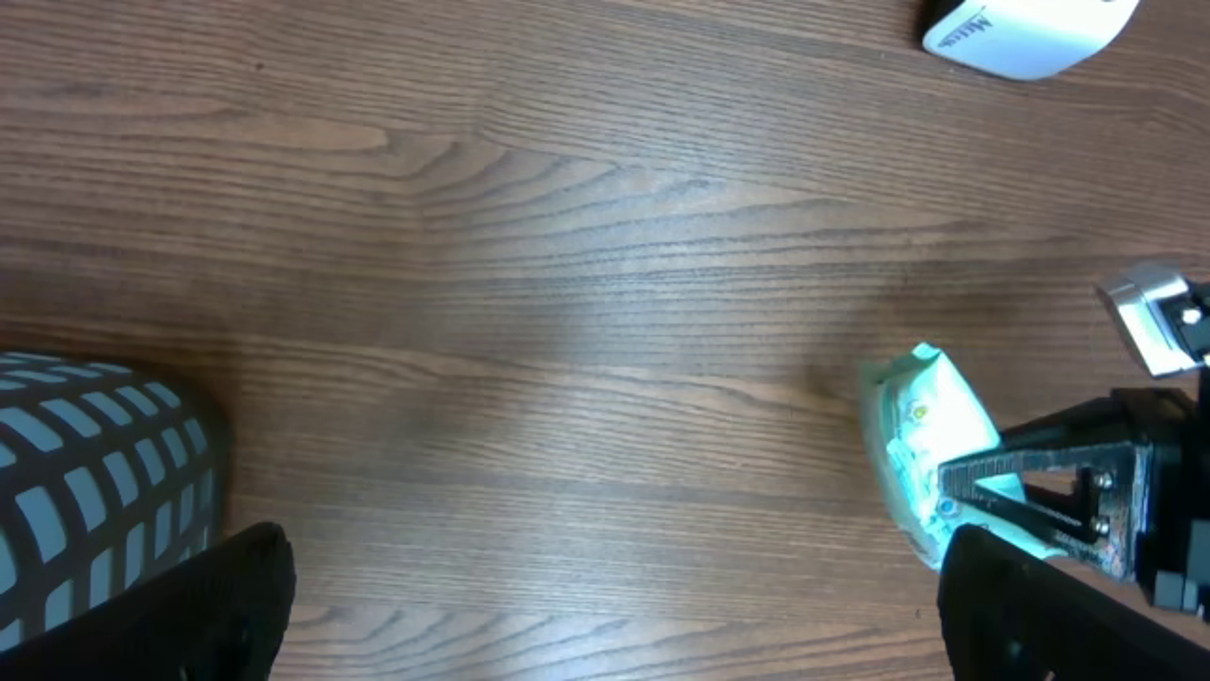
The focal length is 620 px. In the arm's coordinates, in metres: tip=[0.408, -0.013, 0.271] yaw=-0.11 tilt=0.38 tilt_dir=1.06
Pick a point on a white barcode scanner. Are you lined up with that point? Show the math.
White barcode scanner: at (1018, 38)
Spot straight below the gripper: (536, 349)
Offset right in the picture ~ 0.267 m
Offset up in the picture ~ 0.178 m
Picture right, in the arm's axes = (cos(yaw), sin(yaw)) = (cos(-0.11), sin(-0.11)) = (0.994, -0.110)
Picture up, in the arm's axes = (-sin(yaw), cos(yaw)) = (0.110, 0.994)
Move = offset right * picture right + offset up * picture up = 0.267 * (0.994, -0.110) + 0.178 * (0.110, 0.994) = (0.285, 0.148) m
Target = tip + move = (0.408, -0.013) + (0.285, 0.148) = (0.693, 0.135) m
Distance to move = sqrt(0.285**2 + 0.148**2) = 0.321 m
Lined up (within 0.02 m)? 0.321 >= 0.02, so no
